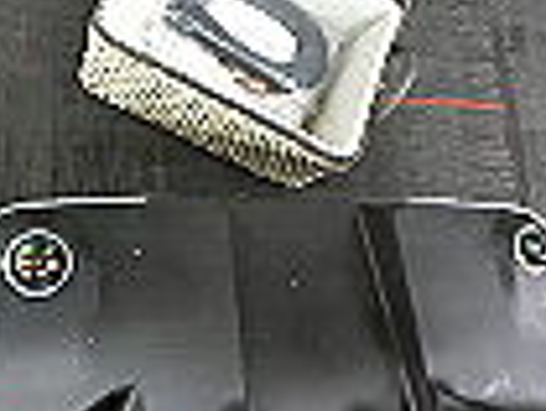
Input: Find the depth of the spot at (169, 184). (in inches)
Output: 27.6 in
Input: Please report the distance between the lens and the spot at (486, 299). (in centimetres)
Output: 55.2 cm
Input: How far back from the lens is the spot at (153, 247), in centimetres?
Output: 41.4 cm
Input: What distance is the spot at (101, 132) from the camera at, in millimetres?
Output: 669 mm
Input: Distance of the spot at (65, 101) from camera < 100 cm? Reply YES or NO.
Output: YES
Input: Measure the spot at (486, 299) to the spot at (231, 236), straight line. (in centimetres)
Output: 29.1 cm
